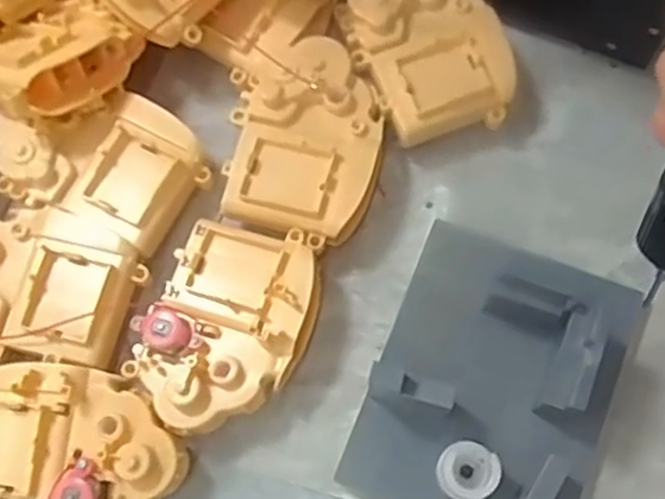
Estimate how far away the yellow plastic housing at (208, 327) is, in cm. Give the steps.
Opposite edges: (299, 230), (170, 430)
Real size ≈ 11.3 cm
Apparent size = √((299 − 170)² + (430 − 230)²) = 238 px
Focal length ≈ 730 px
Depth = focal length × real size / apparent size = 730 × 11.3 / 238 = 34.7 cm
